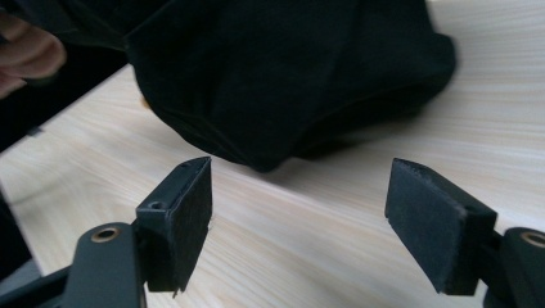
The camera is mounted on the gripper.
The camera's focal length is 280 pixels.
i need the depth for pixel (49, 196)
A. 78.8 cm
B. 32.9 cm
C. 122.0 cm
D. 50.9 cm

B.

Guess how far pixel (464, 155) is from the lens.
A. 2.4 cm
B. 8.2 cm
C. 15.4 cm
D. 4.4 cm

C.

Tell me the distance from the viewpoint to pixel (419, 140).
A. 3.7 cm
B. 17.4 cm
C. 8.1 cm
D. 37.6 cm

B.

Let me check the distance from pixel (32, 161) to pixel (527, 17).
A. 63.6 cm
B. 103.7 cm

A.

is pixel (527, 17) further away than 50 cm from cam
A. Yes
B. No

B.

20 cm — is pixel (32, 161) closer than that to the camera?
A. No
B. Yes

A.

